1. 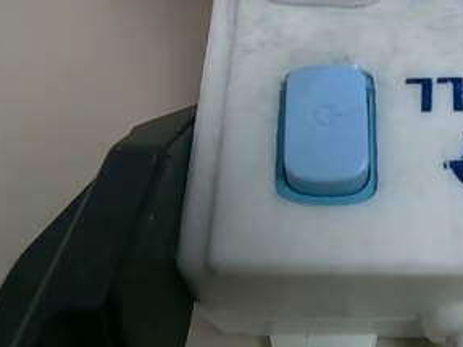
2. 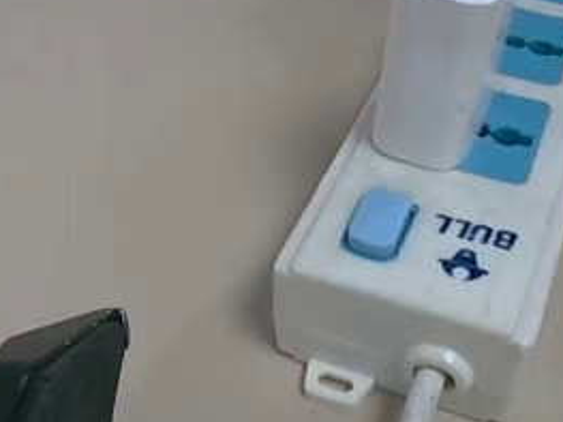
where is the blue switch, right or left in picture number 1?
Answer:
right
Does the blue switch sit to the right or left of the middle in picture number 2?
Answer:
right
